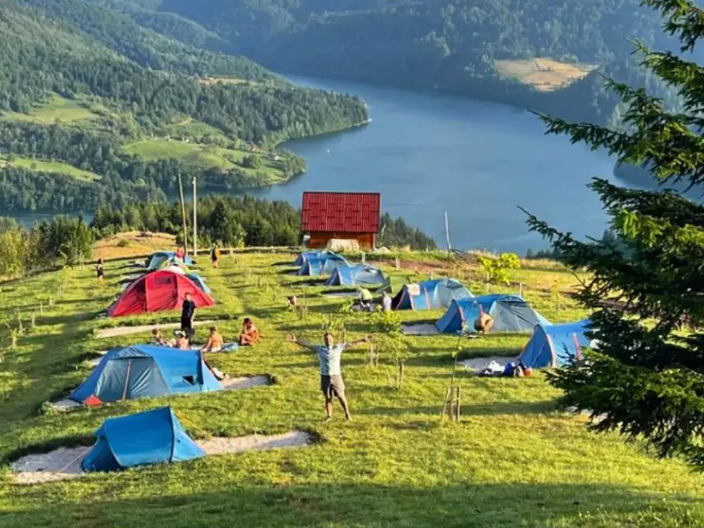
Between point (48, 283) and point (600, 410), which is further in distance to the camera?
point (48, 283)

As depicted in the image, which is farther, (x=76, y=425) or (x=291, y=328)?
(x=291, y=328)

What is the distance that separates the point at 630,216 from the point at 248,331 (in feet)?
59.2

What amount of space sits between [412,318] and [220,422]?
13570 millimetres

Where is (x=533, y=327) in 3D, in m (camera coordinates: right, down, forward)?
(5.69, 2.00, 26.68)

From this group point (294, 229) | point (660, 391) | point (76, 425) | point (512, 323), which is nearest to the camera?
point (660, 391)

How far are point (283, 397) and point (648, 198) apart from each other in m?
10.8

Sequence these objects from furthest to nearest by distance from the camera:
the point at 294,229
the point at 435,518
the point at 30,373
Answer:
the point at 294,229
the point at 30,373
the point at 435,518

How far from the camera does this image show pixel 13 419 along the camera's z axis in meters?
18.0

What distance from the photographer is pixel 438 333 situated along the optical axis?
27.0m

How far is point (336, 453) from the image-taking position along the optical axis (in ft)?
46.5

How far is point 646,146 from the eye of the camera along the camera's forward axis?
8.73 m

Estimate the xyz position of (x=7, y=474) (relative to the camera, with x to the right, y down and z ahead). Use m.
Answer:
(-5.83, 3.56, 13.93)

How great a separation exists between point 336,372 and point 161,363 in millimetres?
5625

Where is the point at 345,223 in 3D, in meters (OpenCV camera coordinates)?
(-0.53, -2.97, 61.49)

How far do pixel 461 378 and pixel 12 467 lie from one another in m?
10.7

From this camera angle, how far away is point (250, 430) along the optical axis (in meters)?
16.0

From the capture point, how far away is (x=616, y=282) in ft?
30.3

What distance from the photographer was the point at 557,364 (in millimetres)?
21175

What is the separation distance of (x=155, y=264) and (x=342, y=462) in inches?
1297

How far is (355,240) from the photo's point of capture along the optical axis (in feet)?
199

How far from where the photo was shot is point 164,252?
154 feet

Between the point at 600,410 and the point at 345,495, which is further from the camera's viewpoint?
the point at 345,495
